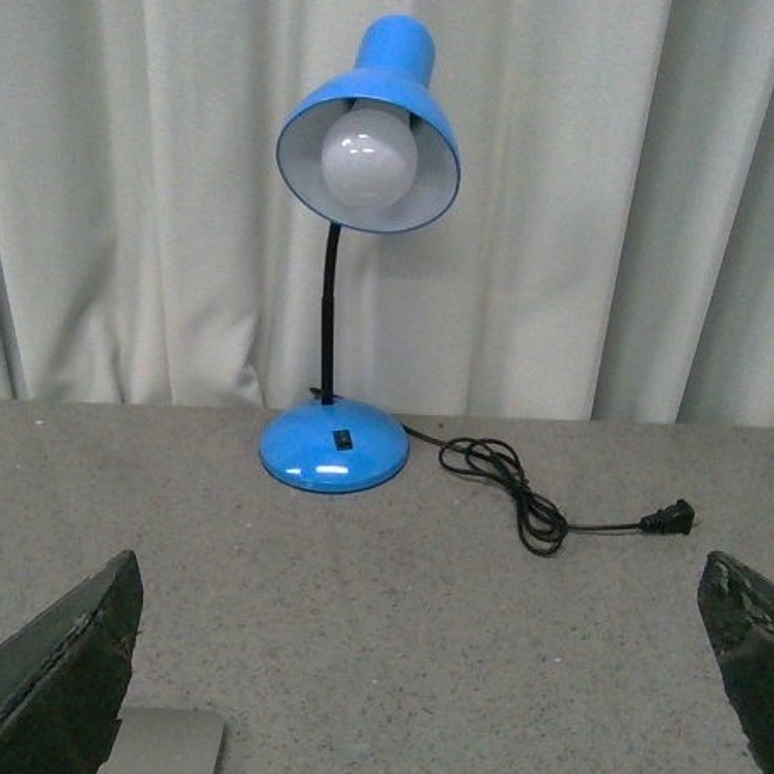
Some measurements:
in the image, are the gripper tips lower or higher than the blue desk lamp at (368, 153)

lower

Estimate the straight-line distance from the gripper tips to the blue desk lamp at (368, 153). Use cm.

35.9cm

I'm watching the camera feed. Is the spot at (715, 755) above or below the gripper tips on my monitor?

below

